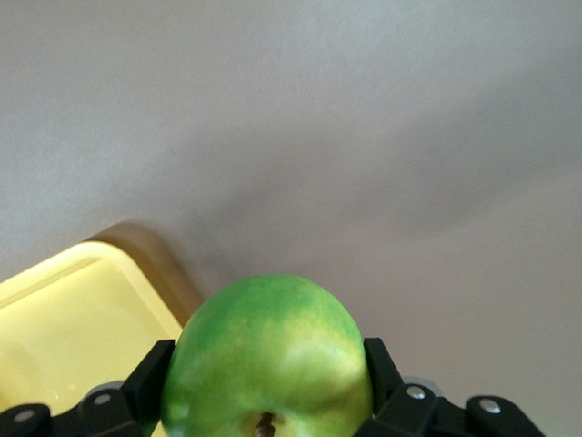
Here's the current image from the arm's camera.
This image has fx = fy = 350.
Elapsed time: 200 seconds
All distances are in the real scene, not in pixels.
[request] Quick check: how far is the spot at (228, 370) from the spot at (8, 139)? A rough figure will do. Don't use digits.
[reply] Twenty-nine centimetres.
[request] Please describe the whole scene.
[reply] A green apple is positioned between the black jaws of a gripper at the bottom of the view. A yellow container with rounded corners lies to the left. The rest of the view is a plain, pale grey surface with soft shadows.
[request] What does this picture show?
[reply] The picture shows a green apple between two black gripper jaws, beside a yellow container on a plain grey surface.
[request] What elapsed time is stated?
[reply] 200 seconds
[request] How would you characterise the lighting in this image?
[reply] Soft and somewhat dim, with diffuse shadows
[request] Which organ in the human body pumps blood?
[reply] The heart
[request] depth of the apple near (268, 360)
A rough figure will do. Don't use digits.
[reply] Eleven centimetres.
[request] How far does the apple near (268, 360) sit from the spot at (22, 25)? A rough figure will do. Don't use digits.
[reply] Thirty centimetres.
